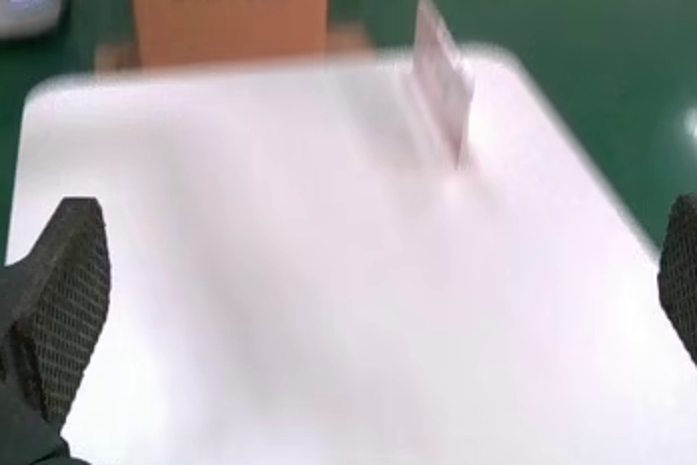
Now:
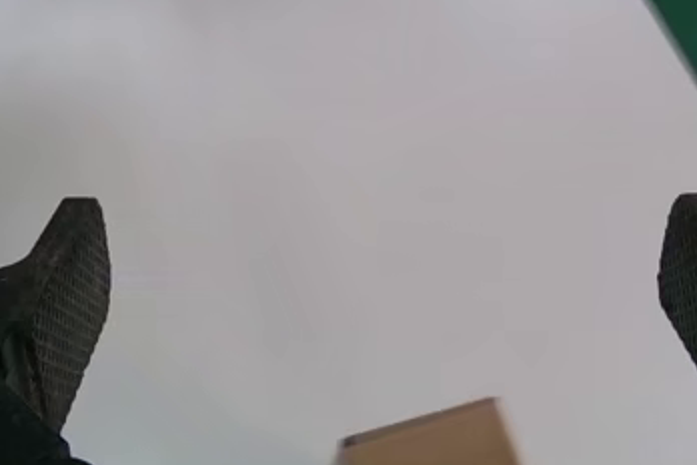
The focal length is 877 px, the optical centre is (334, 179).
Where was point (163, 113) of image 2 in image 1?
out of view
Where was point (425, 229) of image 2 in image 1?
out of view
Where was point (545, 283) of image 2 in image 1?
out of view
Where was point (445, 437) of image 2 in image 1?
out of view
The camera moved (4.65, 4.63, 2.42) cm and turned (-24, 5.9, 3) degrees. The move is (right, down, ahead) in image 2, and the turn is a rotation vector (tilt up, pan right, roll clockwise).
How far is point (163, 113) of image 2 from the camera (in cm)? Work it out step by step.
Match in image 1: out of view, so can't triangulate
Depth ≈ 56.6 cm
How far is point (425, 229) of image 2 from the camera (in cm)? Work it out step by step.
Match in image 1: out of view, so can't triangulate
Depth ≈ 53.8 cm
